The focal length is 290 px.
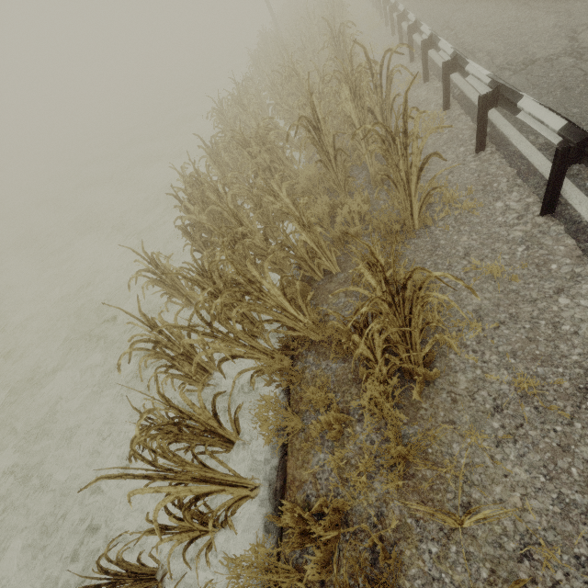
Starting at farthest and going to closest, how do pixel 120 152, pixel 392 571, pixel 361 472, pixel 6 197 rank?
pixel 6 197, pixel 120 152, pixel 361 472, pixel 392 571

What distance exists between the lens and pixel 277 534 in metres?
2.92

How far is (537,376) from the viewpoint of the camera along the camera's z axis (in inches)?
107

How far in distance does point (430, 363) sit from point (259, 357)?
6.66ft

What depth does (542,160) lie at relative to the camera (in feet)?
13.7

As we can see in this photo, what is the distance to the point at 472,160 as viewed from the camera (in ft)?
16.3

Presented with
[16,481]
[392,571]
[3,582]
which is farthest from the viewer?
[16,481]

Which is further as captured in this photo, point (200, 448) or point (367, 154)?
point (367, 154)

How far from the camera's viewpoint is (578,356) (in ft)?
8.85

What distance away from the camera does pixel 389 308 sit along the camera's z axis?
99.6 inches

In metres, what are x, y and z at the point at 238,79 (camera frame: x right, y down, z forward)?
(-4.09, -15.80, 21.66)

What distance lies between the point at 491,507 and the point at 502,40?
9.61 meters

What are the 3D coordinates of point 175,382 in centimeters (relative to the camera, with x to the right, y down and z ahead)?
(-206, 155, 513)

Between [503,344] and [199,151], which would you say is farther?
[199,151]

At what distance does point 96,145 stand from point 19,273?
23692mm

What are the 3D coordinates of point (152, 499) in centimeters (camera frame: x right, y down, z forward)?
(-191, 276, 396)

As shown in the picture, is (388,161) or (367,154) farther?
(367,154)

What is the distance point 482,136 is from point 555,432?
4.54 metres

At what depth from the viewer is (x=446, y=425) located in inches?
106

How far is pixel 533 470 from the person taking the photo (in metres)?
2.33

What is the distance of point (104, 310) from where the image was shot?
786 cm

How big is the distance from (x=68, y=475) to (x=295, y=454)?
4.19 m
